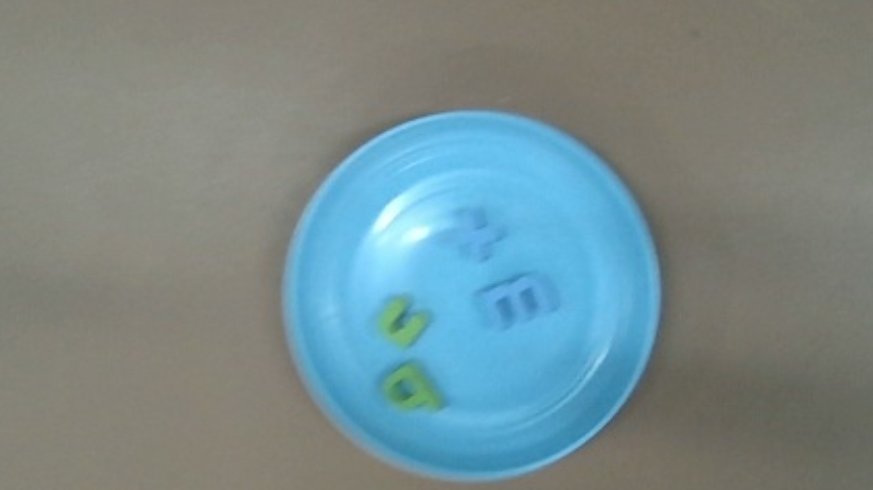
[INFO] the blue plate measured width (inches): 7.9
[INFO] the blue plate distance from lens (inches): 17.8
